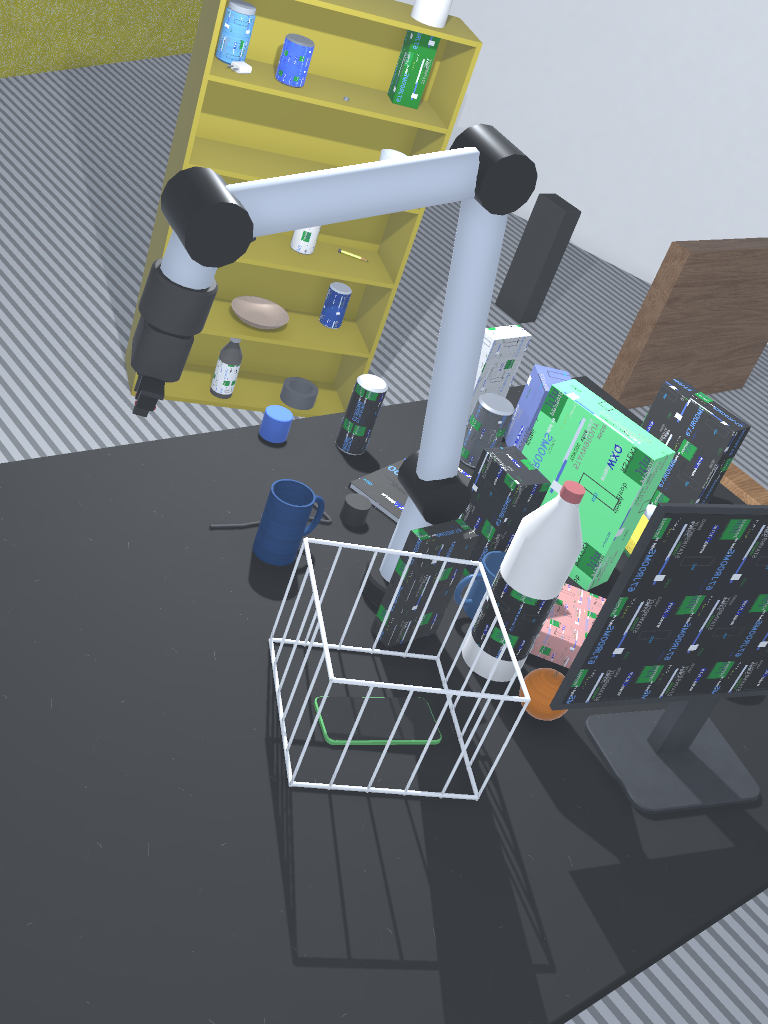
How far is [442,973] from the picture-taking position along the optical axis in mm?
1323

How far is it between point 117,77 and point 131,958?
4.94 meters

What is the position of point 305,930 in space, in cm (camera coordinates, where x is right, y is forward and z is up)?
(-8.3, 131.3, -44.3)

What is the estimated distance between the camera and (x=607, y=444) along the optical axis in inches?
74.59

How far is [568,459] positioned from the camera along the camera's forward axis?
195.1 centimetres

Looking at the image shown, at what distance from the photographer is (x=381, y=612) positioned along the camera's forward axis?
67.61 inches

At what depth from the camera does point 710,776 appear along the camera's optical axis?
170.0 centimetres

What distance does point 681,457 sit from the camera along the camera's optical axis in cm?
221.2

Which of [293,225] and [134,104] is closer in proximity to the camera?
[293,225]

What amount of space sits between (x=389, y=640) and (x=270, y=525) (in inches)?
9.28

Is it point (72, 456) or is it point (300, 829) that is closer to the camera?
point (300, 829)

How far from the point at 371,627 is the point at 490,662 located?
6.80 inches

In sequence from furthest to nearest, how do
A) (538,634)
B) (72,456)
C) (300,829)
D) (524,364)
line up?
(524,364) > (72,456) > (538,634) > (300,829)

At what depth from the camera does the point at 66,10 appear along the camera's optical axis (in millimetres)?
5163

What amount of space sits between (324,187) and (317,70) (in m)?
2.08

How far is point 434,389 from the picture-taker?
159.5cm

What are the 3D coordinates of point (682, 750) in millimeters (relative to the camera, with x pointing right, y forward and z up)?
(415, 1723, -331)
